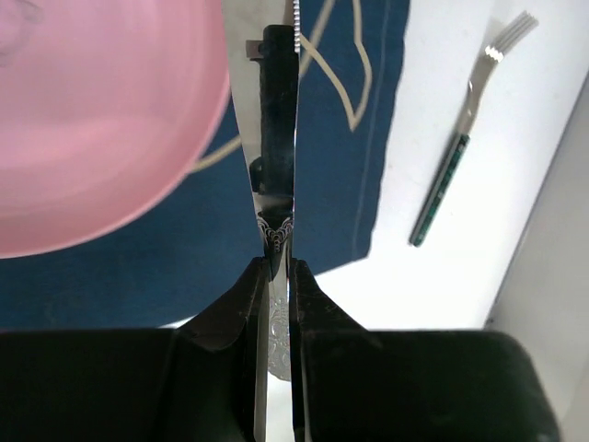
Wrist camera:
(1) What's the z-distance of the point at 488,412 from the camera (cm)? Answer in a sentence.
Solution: From the lens, the point at 488,412 is about 2.9 cm away.
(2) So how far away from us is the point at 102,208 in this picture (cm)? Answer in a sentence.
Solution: From where the picture was taken, the point at 102,208 is about 17.6 cm away.
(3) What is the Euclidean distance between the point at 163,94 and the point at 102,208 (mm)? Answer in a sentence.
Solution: The real-world distance between the point at 163,94 and the point at 102,208 is approximately 64 mm.
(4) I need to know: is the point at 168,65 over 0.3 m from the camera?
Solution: No
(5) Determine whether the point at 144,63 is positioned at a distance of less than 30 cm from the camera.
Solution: Yes
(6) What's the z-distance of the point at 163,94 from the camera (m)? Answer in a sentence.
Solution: The point at 163,94 sits 0.176 m from the camera.
